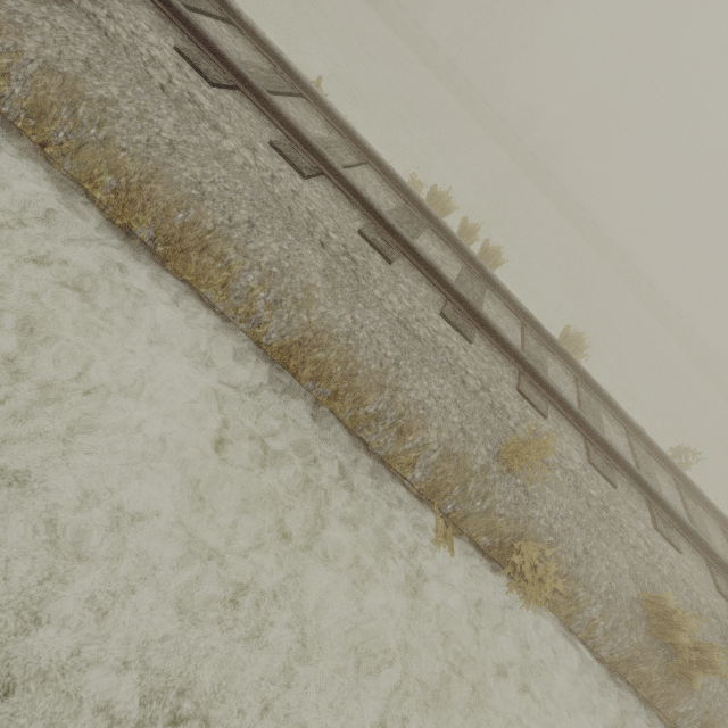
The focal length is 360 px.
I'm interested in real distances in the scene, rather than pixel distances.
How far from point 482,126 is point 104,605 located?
112 ft

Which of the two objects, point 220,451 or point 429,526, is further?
point 429,526

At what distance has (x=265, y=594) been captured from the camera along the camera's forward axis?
294 centimetres

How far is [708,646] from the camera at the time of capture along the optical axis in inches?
154

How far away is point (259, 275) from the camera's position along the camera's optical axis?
134 inches

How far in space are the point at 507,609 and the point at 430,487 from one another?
64.4 inches

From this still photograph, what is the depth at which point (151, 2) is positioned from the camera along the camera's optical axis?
4.34 m

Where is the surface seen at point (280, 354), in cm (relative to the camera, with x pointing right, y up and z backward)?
(-80, 9, -350)

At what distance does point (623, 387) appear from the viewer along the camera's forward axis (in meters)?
13.7

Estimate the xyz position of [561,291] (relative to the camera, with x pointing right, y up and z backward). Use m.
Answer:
(8.68, 3.17, -16.00)

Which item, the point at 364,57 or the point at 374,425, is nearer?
the point at 374,425

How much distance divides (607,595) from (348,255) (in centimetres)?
474

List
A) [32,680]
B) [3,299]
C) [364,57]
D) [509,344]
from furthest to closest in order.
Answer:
[364,57] → [509,344] → [3,299] → [32,680]

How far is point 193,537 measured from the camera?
2.85 meters

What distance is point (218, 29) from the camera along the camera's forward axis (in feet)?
16.9

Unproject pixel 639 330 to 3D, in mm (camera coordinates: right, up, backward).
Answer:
(17477, 2126, -23062)

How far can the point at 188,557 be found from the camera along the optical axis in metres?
2.76

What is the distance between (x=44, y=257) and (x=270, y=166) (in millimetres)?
2320

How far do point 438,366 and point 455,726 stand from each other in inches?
132

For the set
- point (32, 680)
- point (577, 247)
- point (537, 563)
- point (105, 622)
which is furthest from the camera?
point (577, 247)

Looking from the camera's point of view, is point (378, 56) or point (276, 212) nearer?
point (276, 212)

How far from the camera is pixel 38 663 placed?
6.79ft

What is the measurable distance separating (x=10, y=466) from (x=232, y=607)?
182cm
